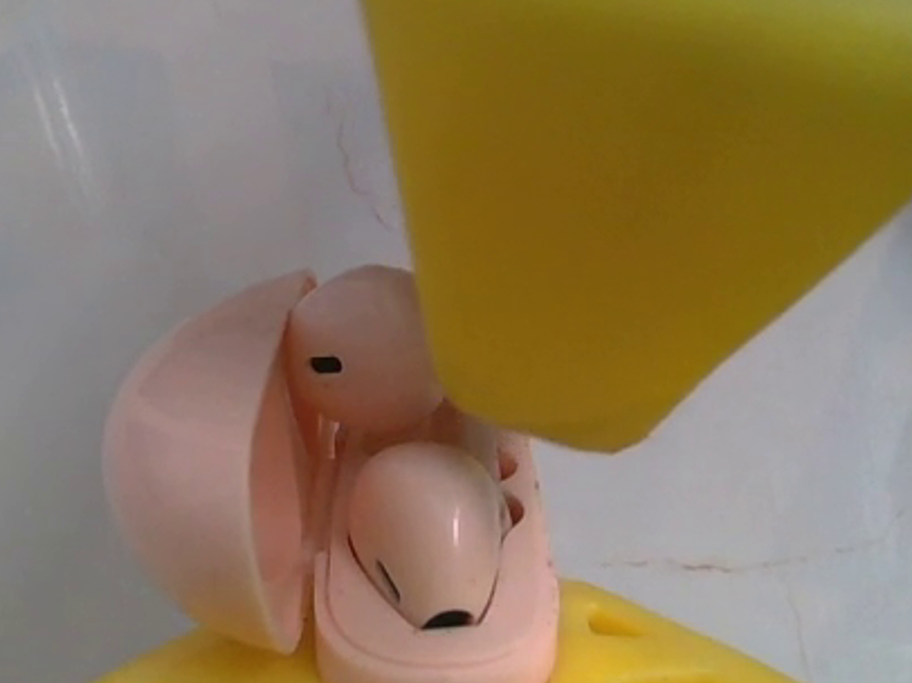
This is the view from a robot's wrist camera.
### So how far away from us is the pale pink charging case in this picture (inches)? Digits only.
2.6

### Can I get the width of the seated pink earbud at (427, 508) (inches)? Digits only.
0.5

